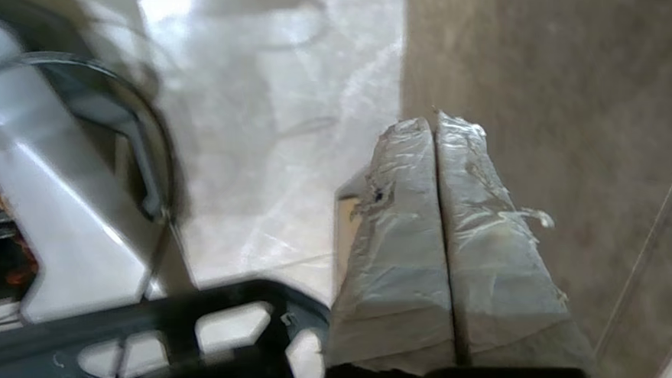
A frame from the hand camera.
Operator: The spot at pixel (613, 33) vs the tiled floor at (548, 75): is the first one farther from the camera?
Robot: Nope.
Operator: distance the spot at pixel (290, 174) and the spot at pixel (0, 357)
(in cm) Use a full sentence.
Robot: Measured point to point, the spot at pixel (290, 174) and the spot at pixel (0, 357) are 70.9 cm apart.
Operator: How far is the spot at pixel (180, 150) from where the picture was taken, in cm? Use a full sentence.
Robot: The picture puts the spot at pixel (180, 150) at a depth of 83.3 cm.
